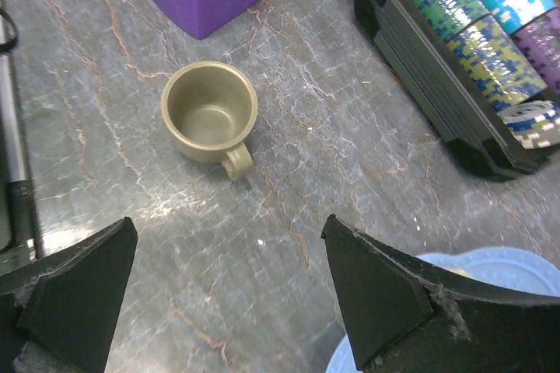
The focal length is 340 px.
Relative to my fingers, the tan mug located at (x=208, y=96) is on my left.
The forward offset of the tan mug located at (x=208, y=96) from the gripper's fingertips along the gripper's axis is 14.4cm.
